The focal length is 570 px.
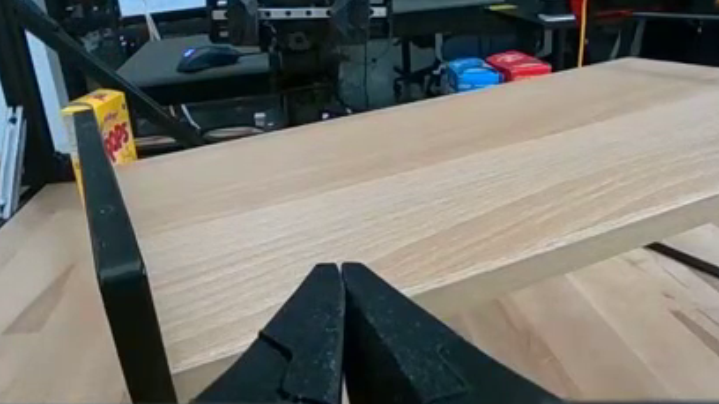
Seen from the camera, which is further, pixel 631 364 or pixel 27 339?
pixel 27 339

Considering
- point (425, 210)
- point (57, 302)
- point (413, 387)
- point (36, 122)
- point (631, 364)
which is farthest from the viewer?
point (36, 122)

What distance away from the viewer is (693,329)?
395mm

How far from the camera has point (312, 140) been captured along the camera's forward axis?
0.367 meters

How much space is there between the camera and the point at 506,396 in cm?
6.3

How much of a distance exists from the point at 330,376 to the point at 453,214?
0.188 m

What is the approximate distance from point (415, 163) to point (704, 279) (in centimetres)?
27.8

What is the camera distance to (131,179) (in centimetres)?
31.0

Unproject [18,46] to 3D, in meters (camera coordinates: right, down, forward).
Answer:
(-0.492, -0.224, 0.769)

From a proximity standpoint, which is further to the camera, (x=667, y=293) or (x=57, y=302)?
(x=57, y=302)

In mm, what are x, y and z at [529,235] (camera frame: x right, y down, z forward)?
(63, 12, 223)

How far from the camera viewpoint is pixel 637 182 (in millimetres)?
265

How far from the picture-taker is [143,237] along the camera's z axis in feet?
0.781

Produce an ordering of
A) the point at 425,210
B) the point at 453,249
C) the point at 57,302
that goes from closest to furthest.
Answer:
the point at 453,249 → the point at 425,210 → the point at 57,302

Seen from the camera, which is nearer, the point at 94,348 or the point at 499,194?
the point at 499,194

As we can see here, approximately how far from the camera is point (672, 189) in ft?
0.840

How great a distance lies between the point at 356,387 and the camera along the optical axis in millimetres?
90

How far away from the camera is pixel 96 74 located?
0.811m

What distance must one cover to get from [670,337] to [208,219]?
1.007 feet

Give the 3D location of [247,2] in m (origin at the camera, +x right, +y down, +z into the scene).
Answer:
(-0.108, -0.192, 0.538)

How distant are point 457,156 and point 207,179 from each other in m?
0.136

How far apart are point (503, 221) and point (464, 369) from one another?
17.4 centimetres

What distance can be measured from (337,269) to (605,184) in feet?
0.654
